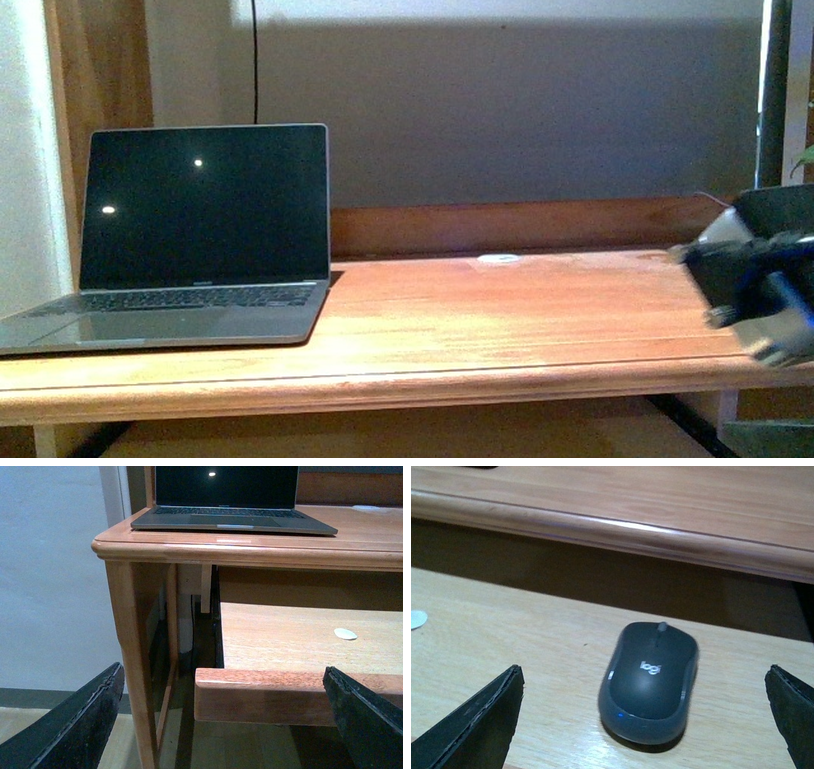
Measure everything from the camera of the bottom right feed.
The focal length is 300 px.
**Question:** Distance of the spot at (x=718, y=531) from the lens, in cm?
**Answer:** 23.9

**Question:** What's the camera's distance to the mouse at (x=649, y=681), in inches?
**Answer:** 7.1

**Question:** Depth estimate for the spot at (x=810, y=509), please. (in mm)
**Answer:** 273

